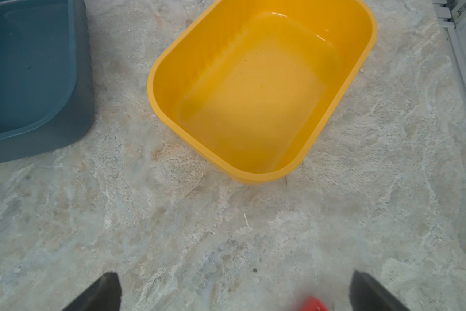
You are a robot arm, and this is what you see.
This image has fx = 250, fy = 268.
Question: how much left or right till im lined up with the yellow tub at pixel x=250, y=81
A. left 2.1 centimeters
B. right 2.1 centimeters
Answer: B.

Question: Would you say the end effector should go up or down, in its camera view, to point directly at the yellow tub?
A. up
B. down
Answer: A.

Question: Along the line the hand is pointing, how far ahead of the fingertips does the yellow tub lie?
A. 8.1 centimeters
B. 17.0 centimeters
C. 11.7 centimeters
D. 24.7 centimeters
Answer: D.

